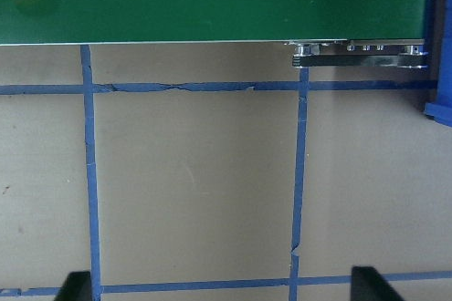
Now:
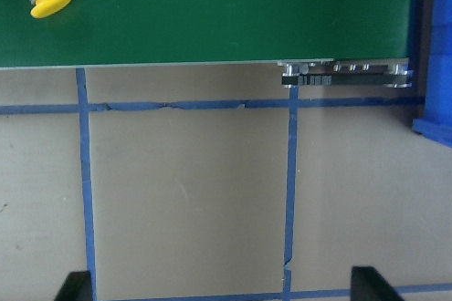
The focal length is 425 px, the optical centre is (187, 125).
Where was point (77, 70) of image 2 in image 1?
[81, 49]
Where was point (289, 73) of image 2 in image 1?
[301, 54]
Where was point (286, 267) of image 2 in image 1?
[293, 253]
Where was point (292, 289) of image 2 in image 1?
[299, 275]
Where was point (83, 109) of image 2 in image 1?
[88, 90]
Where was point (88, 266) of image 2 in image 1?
[91, 251]
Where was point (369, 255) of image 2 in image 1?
[378, 241]
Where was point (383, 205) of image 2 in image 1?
[393, 191]
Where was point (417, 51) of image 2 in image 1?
[432, 33]
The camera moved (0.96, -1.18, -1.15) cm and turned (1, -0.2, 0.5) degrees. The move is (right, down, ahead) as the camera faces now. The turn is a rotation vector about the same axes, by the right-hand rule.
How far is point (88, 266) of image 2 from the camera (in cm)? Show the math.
Same point in image 1: (91, 251)
Lens distortion: small
Without the rotation = (91, 251) rotated by (-1, 0.2, -0.5) degrees = (93, 260)
Parallax in y = 260 - 266 = -6 px, too small to triangulate
Depth ~ 50.6 cm
